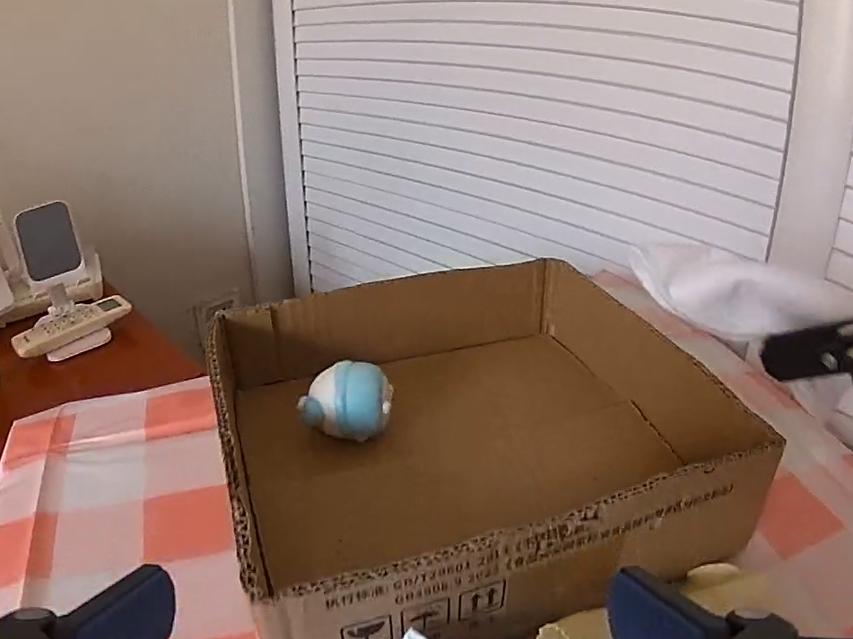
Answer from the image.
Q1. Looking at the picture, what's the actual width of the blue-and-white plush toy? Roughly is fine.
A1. ~2 in

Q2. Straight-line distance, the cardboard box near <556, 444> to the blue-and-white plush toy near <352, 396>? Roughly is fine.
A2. ~5 in

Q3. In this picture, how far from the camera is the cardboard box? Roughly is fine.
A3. ~15 in

